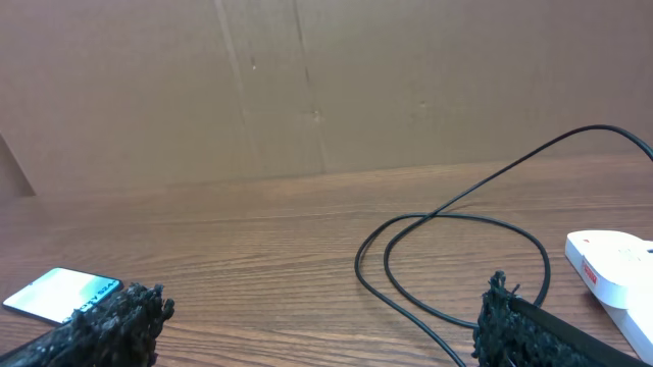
### Who is nearer to the camera, the spot at (x=579, y=262) or the spot at (x=316, y=156)?
The spot at (x=579, y=262).

### 140 centimeters — is the spot at (x=109, y=36) closer than that to the camera? (Y/N)
Y.

### What depth does the camera see the spot at (x=73, y=289) at?
44.1 centimeters.

### I'd like to know which is nearer the camera: the spot at (x=606, y=87) or the spot at (x=178, y=86).
The spot at (x=606, y=87).

### Distance of the spot at (x=611, y=88) from the lens?
49.6 centimeters.

### I'd like to know the distance between the spot at (x=178, y=86) and the spot at (x=73, y=289).
40.4 centimeters.

